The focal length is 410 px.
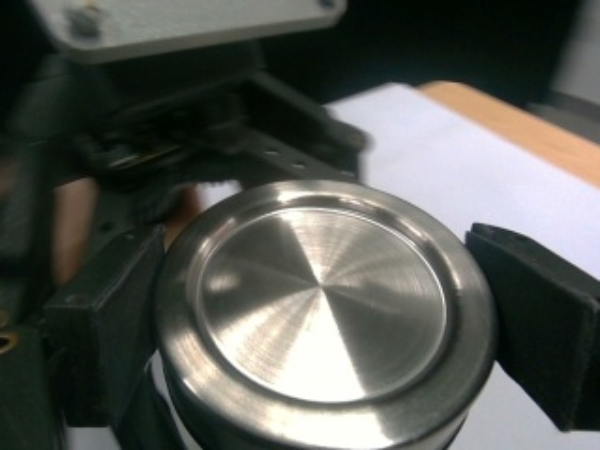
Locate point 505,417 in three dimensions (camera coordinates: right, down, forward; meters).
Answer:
(0.127, 0.120, 0.259)

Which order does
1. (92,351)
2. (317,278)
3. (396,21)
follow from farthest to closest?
1. (396,21)
2. (317,278)
3. (92,351)

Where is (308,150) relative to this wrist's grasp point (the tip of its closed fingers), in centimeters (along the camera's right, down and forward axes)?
(0.0, -3.3, 3.6)

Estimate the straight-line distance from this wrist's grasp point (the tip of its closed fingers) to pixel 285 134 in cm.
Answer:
5.2

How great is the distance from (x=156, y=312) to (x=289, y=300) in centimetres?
2.5

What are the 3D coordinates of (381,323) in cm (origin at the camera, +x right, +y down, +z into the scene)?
(1.5, 1.8, 7.6)

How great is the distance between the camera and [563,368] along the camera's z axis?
7.1cm

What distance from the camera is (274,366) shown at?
0.227 feet

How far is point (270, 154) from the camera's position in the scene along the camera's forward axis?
127mm

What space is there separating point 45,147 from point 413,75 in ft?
3.939

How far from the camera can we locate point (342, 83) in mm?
1045

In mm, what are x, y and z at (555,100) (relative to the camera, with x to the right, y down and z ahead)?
(1012, -495, 1659)

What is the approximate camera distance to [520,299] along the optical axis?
80 mm

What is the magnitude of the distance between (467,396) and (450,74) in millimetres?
1322

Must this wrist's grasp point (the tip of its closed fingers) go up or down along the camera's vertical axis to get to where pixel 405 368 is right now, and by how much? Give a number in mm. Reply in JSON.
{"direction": "down", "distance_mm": 18}

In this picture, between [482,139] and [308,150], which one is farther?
[482,139]

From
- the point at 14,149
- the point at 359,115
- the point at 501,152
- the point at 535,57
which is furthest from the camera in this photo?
the point at 535,57

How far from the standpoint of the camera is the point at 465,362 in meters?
0.073

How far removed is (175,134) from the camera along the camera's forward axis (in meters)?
0.116

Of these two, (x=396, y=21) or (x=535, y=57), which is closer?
(x=396, y=21)

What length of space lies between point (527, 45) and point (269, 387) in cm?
148.1

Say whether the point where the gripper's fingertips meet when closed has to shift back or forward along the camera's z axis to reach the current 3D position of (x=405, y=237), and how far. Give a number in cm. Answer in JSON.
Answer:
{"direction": "back", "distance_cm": 2.2}

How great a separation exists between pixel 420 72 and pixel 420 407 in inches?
49.01

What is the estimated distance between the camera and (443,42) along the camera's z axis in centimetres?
114.9

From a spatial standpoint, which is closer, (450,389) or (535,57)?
(450,389)

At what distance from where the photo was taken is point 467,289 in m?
0.083

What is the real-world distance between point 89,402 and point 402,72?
47.63 inches
